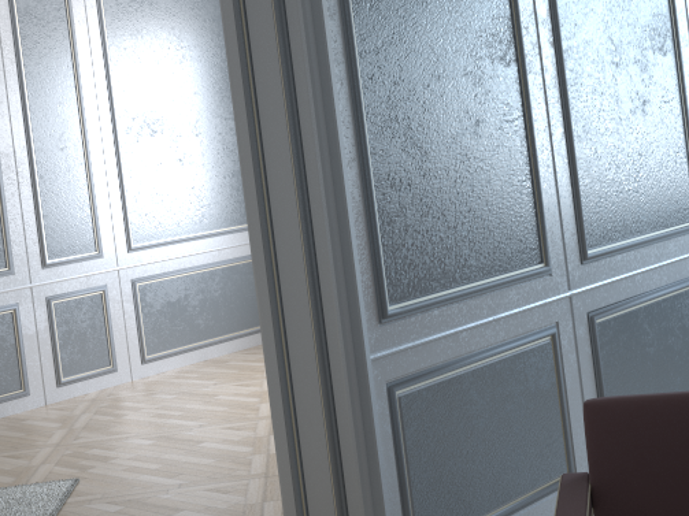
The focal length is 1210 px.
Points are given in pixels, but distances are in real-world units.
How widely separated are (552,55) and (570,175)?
395 mm

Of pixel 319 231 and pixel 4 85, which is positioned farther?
pixel 4 85

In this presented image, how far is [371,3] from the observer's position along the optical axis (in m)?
3.26

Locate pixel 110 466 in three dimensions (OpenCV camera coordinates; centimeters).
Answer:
(-98, 87, 518)

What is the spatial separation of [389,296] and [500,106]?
0.78 m

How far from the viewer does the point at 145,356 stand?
7.20m

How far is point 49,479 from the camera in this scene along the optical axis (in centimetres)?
507

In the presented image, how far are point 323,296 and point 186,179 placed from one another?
4405 mm

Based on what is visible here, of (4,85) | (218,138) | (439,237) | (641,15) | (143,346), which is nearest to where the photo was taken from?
(439,237)

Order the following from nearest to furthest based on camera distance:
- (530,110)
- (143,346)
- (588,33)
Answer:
(530,110) → (588,33) → (143,346)

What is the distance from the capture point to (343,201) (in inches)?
124

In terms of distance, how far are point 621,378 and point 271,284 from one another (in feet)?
4.69

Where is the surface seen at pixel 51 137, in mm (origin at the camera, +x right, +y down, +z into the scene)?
(-1644, -675, 6750)

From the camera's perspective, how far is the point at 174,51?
24.3 feet

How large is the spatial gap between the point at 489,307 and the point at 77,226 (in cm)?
381

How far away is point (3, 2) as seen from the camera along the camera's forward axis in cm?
654

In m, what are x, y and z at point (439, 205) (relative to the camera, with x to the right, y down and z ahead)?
(0.27, -0.15, 3.45)

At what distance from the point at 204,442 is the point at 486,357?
2.14 metres

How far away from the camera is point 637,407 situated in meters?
2.57

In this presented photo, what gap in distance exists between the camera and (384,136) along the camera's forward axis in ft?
10.8

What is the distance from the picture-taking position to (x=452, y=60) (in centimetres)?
351

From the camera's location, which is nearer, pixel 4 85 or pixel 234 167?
pixel 4 85

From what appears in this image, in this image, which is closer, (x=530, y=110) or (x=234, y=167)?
(x=530, y=110)
